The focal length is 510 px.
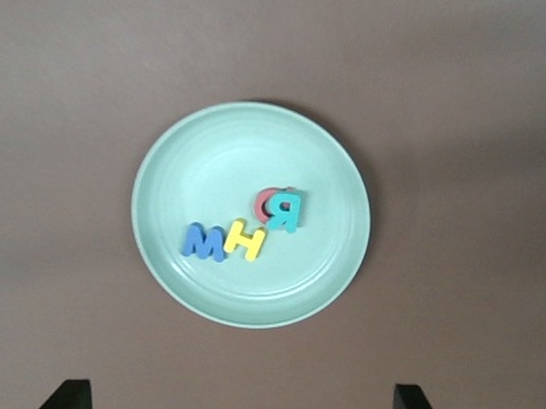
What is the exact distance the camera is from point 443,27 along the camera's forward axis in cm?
38.9

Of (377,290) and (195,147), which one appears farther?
(377,290)

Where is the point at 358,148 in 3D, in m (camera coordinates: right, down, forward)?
(0.070, -0.046, 0.423)

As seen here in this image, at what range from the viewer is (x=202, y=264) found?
0.46 meters

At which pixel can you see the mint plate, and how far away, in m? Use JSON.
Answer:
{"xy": [181, 158], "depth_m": 0.432}

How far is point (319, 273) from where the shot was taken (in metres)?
0.45

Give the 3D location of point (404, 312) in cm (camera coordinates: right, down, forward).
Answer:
(12.0, 9.8, 46.4)

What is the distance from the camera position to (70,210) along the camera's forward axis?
1.534 feet

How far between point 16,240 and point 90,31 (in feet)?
0.69

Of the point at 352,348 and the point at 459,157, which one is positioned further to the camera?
the point at 352,348

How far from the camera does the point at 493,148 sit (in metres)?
0.41

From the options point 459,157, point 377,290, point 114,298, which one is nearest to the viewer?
point 459,157

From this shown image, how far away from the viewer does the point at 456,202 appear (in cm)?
42.8

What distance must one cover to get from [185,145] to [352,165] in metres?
0.14

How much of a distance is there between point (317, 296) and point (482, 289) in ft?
0.48

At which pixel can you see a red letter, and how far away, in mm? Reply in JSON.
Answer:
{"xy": [263, 201], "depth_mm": 436}

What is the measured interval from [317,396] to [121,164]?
0.955 feet

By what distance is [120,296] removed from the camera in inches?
19.30

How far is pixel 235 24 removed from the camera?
15.91 inches
